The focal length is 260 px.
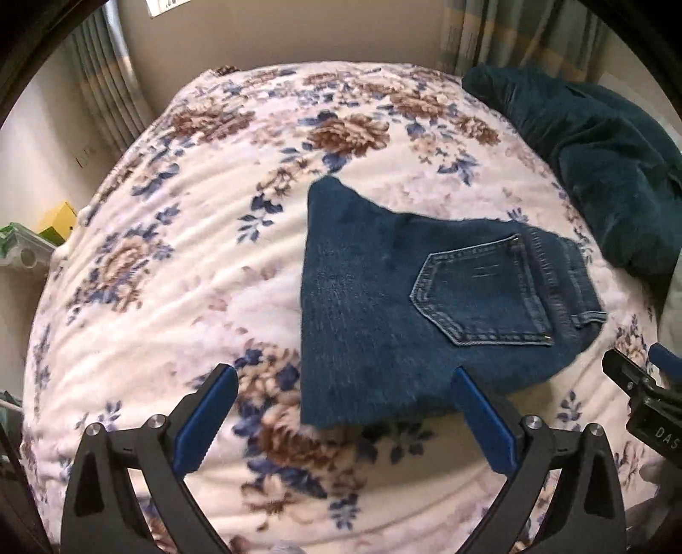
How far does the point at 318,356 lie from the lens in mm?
167

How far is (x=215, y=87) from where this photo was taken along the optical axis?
2.121ft

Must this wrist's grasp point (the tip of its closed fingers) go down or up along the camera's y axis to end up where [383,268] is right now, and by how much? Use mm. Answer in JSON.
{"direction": "up", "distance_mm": 52}

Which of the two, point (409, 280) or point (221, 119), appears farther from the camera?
point (221, 119)

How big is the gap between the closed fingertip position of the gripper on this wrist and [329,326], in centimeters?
4.9

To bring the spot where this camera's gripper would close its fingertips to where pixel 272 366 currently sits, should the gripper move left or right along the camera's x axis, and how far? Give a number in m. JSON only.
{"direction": "left", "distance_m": 0.071}

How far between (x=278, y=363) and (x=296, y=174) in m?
0.29

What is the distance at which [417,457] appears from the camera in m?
0.21

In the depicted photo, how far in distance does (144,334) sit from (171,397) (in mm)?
93

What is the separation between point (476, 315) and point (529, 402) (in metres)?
0.17

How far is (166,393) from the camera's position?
0.23 metres

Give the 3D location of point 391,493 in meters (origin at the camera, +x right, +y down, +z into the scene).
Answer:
(0.047, 0.198, 0.194)

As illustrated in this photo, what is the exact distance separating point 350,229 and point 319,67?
2.871 ft

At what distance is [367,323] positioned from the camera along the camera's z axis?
0.18m

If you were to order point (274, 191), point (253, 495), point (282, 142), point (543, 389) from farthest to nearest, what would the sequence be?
point (282, 142)
point (274, 191)
point (543, 389)
point (253, 495)

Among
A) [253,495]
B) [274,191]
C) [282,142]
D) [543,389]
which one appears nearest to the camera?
[253,495]

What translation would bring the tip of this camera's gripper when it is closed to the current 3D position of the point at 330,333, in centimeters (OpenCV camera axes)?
(-0.8, -0.5, 4.5)

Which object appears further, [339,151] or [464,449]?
[339,151]

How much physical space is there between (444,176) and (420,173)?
4.3cm

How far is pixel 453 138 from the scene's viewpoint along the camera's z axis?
45.6cm

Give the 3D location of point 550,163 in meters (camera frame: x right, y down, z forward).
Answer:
(0.520, -0.316, 0.442)

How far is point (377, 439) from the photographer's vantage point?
0.22 metres

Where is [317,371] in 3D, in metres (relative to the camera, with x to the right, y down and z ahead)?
(-0.017, 0.053, 0.163)

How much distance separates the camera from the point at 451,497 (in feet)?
0.62

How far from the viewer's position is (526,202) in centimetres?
38.5

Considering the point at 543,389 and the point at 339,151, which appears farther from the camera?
the point at 339,151

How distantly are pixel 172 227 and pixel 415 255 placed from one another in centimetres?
35.6
